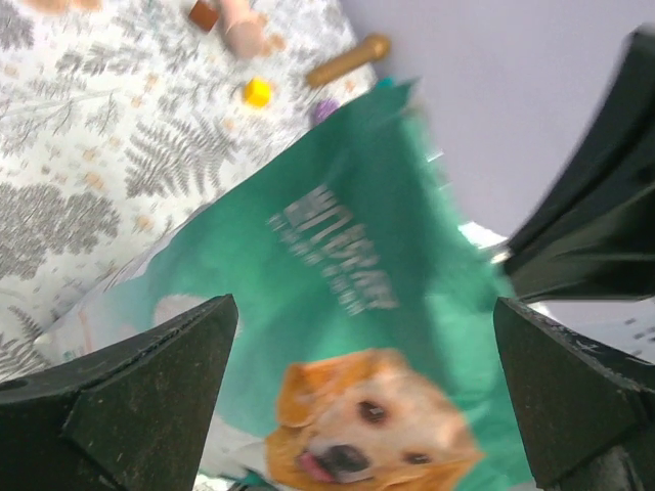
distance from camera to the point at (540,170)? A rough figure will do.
around 72 centimetres

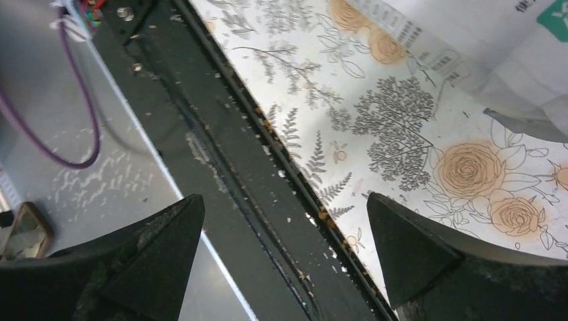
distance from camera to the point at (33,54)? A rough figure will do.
around 41 centimetres

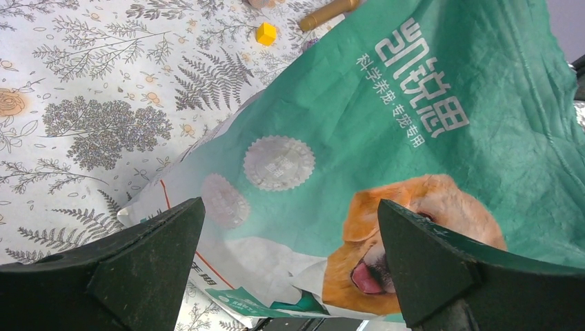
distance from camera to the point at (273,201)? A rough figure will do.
around 18 centimetres

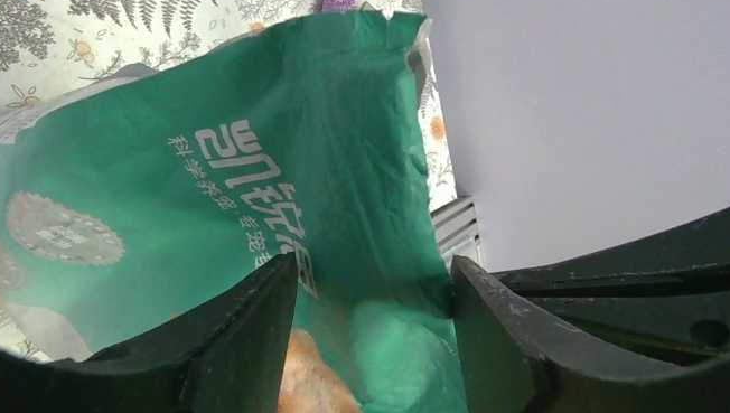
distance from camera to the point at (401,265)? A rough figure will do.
around 14 centimetres

